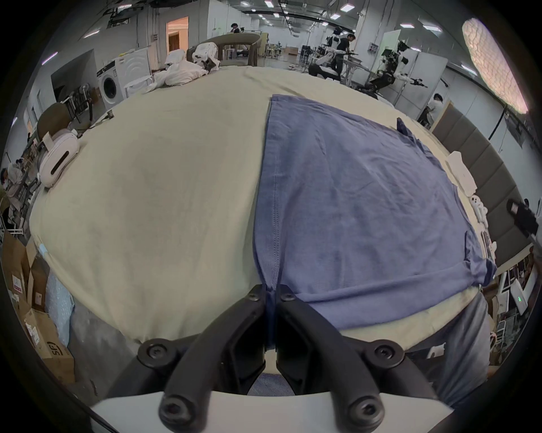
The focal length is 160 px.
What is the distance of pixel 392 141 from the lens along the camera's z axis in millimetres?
322

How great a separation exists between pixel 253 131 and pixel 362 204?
0.197 m

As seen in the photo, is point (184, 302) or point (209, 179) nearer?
point (184, 302)

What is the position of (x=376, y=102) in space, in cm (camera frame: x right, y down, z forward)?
(60.6, -66.3, 63.0)

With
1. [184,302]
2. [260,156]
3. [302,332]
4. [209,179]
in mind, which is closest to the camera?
[302,332]

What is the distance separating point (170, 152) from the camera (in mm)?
193

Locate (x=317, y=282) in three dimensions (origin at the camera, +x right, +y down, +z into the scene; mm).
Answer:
(41, 58, 131)

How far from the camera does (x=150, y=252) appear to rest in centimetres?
12.3

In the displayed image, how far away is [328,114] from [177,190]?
34.9cm

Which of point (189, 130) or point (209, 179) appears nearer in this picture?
point (209, 179)

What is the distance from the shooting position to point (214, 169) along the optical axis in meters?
0.183

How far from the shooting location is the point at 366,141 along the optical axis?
0.904 feet

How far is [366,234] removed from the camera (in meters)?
0.163

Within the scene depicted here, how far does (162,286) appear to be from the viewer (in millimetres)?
111

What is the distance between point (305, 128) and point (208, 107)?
21.6 cm

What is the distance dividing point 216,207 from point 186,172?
0.070m

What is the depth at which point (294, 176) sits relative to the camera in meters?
0.181

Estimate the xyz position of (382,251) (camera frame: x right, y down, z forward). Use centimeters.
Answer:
(13.1, 4.1, 15.7)

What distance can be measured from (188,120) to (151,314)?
0.311 m

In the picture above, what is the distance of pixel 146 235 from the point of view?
13.0cm

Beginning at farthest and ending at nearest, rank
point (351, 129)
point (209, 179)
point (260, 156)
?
point (351, 129), point (260, 156), point (209, 179)

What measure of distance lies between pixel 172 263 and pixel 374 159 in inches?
13.24

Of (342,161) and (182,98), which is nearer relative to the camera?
(342,161)
